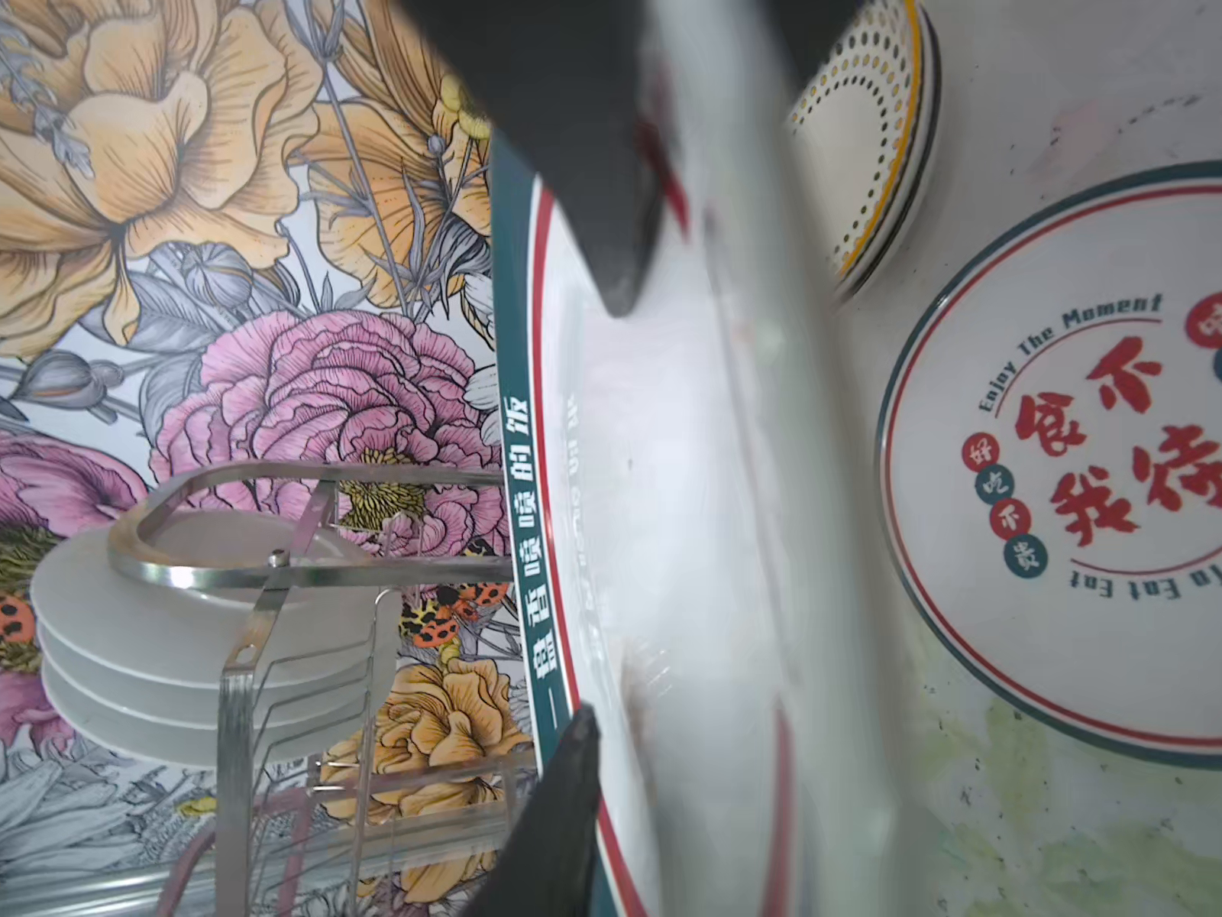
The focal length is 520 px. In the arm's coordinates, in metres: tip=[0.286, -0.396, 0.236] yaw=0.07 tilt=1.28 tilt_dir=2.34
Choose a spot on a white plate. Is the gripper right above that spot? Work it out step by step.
White plate: at (160, 635)
Where the gripper would land: (1186, 695)
Offset right in the image ≈ -0.258 m
Offset up in the image ≈ 0.023 m
Image right, in the arm's axes = (cos(yaw), sin(yaw)) = (cos(0.07), sin(0.07)) = (0.998, 0.070)
Image up, in the arm's axes = (-sin(yaw), cos(yaw)) = (-0.070, 0.998)
Move = offset right × image right + offset up × image up = -0.258 × (0.998, 0.070) + 0.023 × (-0.070, 0.998) = (-0.259, 0.005) m
New position = tip + move = (0.286, -0.396) + (-0.259, 0.005) = (0.027, -0.391) m
Distance to move = √((-0.259)² + 0.005²) = 0.259 m
Lined up (within 0.02 m)? 0.259 ≥ 0.02, so no
